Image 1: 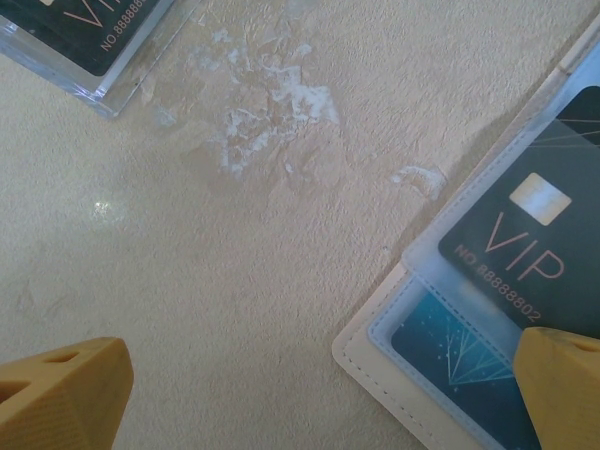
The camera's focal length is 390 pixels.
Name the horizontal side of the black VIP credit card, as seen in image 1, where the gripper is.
Left

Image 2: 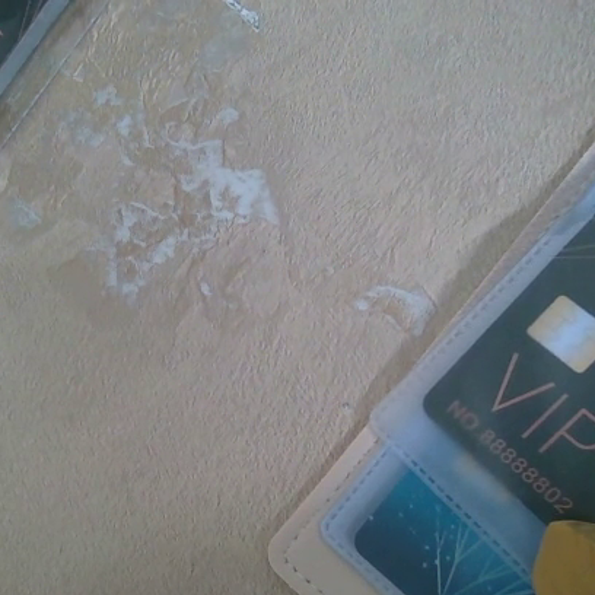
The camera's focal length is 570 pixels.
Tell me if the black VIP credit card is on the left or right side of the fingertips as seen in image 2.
Right

